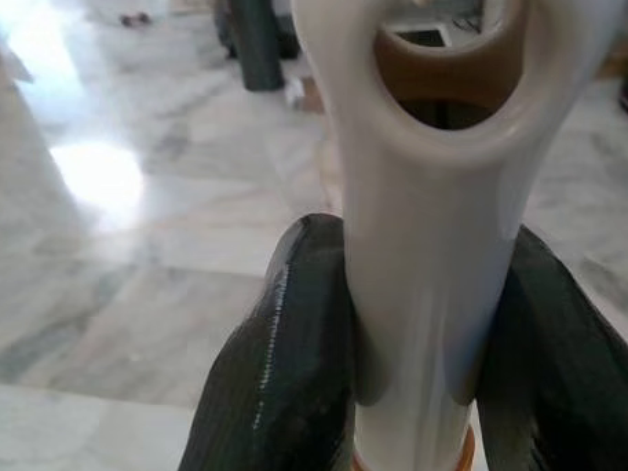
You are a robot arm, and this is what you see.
What's the camera depth reading for point (x=423, y=223)? -> 0.060 meters
Is point (x=113, y=406) less than 1.3 meters out from the lens? -> Yes
Measure how much further back point (x=163, y=401) is relative to point (x=437, y=313). -> 0.900 meters
Say how far point (x=437, y=313) is from point (x=163, y=401). -> 0.972 meters
Camera-to-point (x=427, y=205) range? -> 0.059 meters
